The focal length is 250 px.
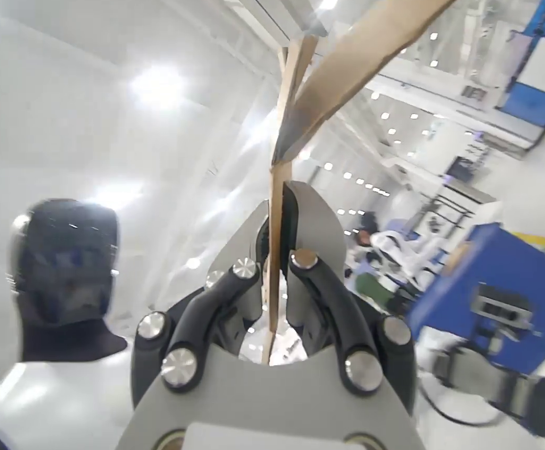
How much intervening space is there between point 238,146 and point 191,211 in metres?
1.462

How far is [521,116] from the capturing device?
4448mm

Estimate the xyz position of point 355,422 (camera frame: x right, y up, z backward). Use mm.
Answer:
(17, -40, -54)

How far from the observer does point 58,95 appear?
8.953 feet

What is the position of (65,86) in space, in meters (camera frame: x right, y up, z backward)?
(-2.519, 1.668, -2.730)

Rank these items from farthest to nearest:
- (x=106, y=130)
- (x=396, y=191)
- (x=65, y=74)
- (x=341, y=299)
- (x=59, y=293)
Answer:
(x=396, y=191) → (x=106, y=130) → (x=65, y=74) → (x=59, y=293) → (x=341, y=299)

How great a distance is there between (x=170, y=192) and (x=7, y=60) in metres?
2.562

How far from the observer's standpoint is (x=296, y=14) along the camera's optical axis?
13.009ft

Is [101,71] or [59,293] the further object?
[101,71]

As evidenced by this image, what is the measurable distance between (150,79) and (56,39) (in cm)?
112.8

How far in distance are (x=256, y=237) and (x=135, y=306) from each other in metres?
5.265

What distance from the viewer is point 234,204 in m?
5.055

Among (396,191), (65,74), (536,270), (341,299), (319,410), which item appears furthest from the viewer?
(396,191)

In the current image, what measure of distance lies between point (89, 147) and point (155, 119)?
0.980 metres

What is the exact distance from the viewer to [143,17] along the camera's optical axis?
9.434ft

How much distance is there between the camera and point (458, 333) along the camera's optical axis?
1101mm

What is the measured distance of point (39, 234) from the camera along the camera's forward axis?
0.386 metres

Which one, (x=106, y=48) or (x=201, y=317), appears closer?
(x=201, y=317)

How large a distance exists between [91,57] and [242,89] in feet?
7.525

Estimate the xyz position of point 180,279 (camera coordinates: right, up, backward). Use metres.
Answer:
(-1.717, -1.064, -4.916)

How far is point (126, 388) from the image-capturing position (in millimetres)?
320

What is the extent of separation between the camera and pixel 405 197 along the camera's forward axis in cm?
768.6
